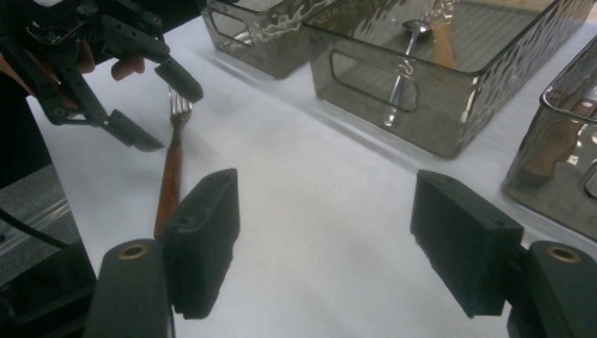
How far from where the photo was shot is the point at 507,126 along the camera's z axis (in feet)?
0.81

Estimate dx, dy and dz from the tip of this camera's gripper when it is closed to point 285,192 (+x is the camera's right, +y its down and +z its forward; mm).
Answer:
(-19, 11, 129)

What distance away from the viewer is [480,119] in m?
0.23

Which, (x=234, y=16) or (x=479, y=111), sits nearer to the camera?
(x=479, y=111)

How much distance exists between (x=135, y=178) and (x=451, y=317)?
27.1 cm

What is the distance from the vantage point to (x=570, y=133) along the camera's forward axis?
14.8 centimetres

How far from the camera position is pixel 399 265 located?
189 mm

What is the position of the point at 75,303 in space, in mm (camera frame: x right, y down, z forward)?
(-200, 121, 273)

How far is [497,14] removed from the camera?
35.4 centimetres

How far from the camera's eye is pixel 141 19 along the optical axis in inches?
9.35

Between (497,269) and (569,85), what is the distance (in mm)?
184

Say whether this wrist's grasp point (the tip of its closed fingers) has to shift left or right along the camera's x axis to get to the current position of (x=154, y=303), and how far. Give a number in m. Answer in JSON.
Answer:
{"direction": "left", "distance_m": 0.033}

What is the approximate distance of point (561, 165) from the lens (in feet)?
0.53

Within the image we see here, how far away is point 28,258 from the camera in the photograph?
3.421 feet

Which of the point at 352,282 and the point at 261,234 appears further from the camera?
the point at 261,234

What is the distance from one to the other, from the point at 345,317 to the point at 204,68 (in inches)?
13.51

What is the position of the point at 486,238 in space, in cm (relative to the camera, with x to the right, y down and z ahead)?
(4.2, 1.5, 6.7)

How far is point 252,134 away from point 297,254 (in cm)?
13.4

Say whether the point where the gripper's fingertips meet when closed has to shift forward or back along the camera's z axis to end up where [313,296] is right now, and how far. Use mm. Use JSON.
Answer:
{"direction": "forward", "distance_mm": 73}

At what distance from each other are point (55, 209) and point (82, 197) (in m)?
1.17

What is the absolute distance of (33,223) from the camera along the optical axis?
1147mm

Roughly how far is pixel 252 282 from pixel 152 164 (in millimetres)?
163

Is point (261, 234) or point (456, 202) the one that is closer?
point (456, 202)

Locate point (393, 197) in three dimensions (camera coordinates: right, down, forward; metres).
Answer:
(0.069, 0.021, 0.221)

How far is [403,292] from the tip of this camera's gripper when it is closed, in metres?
0.11

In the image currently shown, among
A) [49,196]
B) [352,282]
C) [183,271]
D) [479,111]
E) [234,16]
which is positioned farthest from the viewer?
[49,196]

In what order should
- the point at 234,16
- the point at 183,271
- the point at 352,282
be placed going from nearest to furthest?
the point at 183,271 → the point at 352,282 → the point at 234,16
